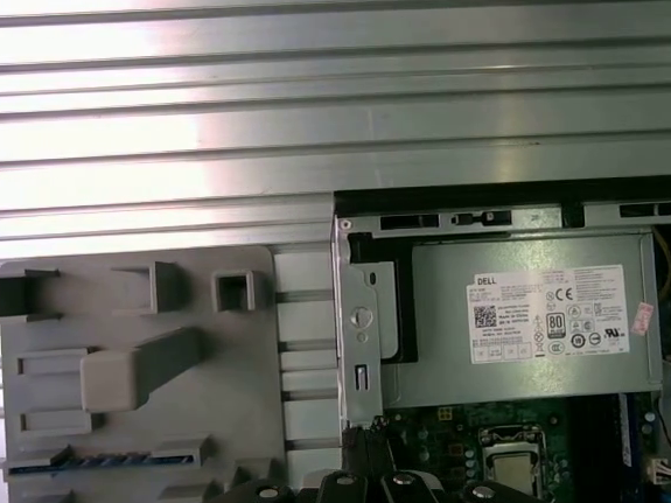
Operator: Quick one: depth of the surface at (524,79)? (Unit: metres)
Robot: 0.390 m.
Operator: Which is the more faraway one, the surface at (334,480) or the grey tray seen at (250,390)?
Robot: The grey tray seen at (250,390).
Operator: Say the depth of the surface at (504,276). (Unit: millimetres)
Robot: 219 mm.
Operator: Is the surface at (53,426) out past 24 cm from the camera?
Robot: Yes.
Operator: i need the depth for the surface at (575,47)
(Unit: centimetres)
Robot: 39.2 cm.
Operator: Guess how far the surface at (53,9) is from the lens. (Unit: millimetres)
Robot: 386 mm.
